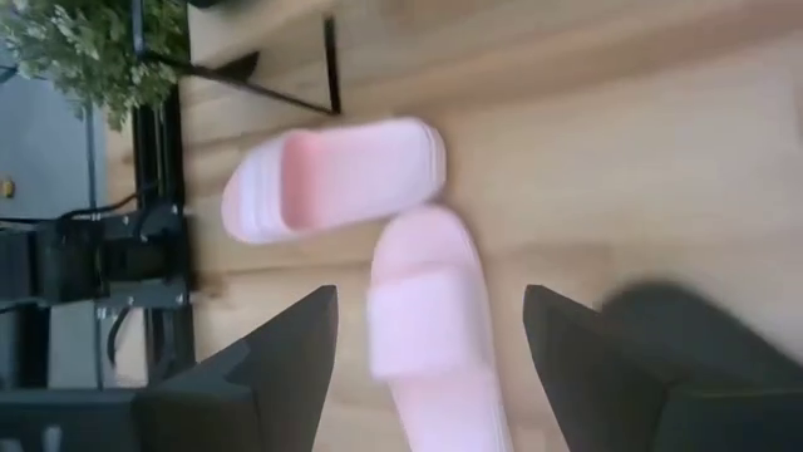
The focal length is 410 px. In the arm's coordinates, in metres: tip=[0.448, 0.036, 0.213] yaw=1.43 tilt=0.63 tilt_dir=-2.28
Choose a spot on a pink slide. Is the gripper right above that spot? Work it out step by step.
Pink slide: at (430, 343)
Where the gripper would land: (570, 245)
Gap right in the image ≈ -0.082 m
Gap up in the image ≈ -0.069 m
Image right, in the arm's axes = (cos(yaw), sin(yaw)) = (cos(1.43), sin(1.43)) = (0.140, 0.990)
Image up, in the arm's axes = (-sin(yaw), cos(yaw)) = (-0.990, 0.140)
Move = gap right · image right + gap up · image up = -0.082 · (0.140, 0.990) + (-0.069) · (-0.990, 0.140) = (0.057, -0.091) m
Target = tip + move = (0.448, 0.036) + (0.057, -0.091) = (0.505, -0.055) m
Length of the move = √(0.057² + (-0.091)²) = 0.107 m
Lined up (within 0.02 m)? 0.107 ≥ 0.02, so no
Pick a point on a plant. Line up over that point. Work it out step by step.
Plant: at (68, 37)
Where the gripper would land: (570, 245)
Gap right in the image ≈ -0.312 m
Gap up in the image ≈ 0.149 m
Image right, in the arm's axes = (cos(yaw), sin(yaw)) = (cos(1.43), sin(1.43)) = (0.140, 0.990)
Image up, in the arm's axes = (-sin(yaw), cos(yaw)) = (-0.990, 0.140)
Move = gap right · image right + gap up · image up = -0.312 · (0.140, 0.990) + 0.149 · (-0.990, 0.140) = (-0.191, -0.288) m
Target = tip + move = (0.448, 0.036) + (-0.191, -0.288) = (0.257, -0.252) m
Length of the move = √((-0.191)² + (-0.288)²) = 0.346 m
Already lined up (within 0.02 m)? 0.346 ≥ 0.02, so no
